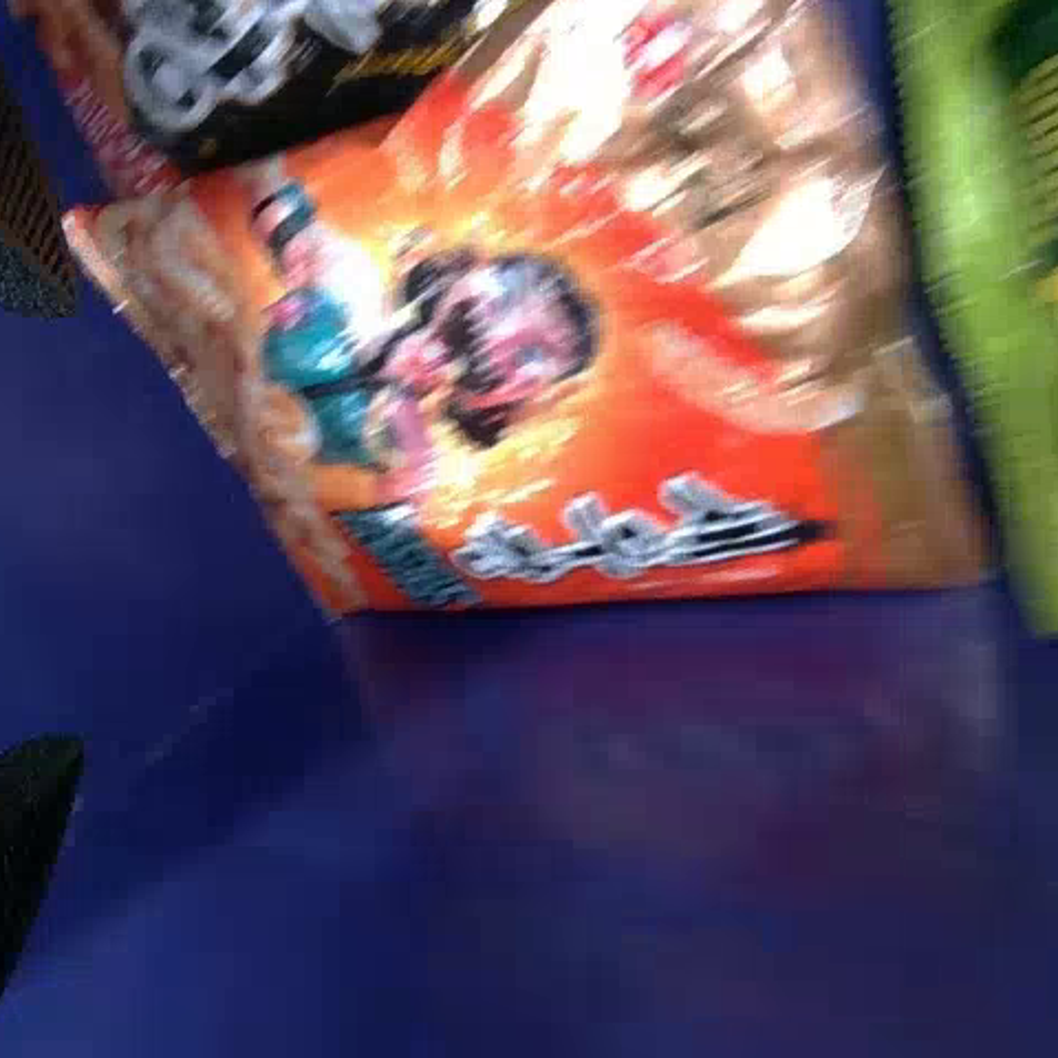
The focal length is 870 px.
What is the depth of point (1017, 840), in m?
0.146
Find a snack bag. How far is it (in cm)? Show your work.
Location: (554, 342)
Edge pixels: (443, 77), (582, 601)
Span in pixels = √((582 − 443)² + (601 − 77)²) = 542 px
True span ≈ 14.2 cm
Distance from the camera = focal length × true span / span in pixels = 870 × 14.2 / 542 = 22.8 cm
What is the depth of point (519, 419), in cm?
22.3
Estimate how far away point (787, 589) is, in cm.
22.6
